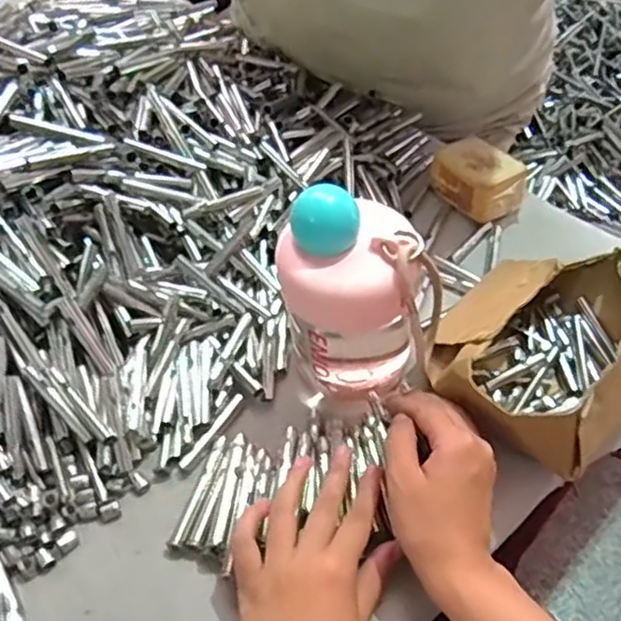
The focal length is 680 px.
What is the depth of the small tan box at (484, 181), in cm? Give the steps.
Edge pixels: (435, 154), (520, 206)
Actual size ≈ 9.2 cm
Size in pixels = √((520 − 435)² + (206 − 154)²) = 100 px
Depth = focal length × actual size / size in pixels = 680 × 9.2 / 100 = 62.6 cm
